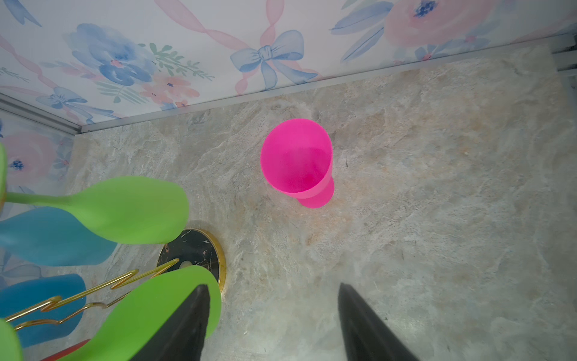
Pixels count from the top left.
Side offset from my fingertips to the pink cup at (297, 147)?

36 millimetres right.

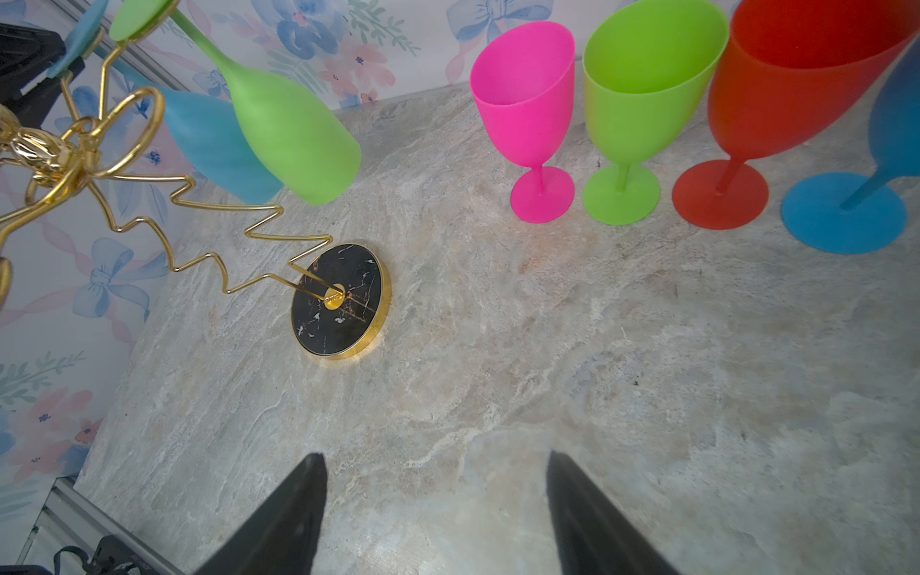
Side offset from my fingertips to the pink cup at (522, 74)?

84 millimetres right.

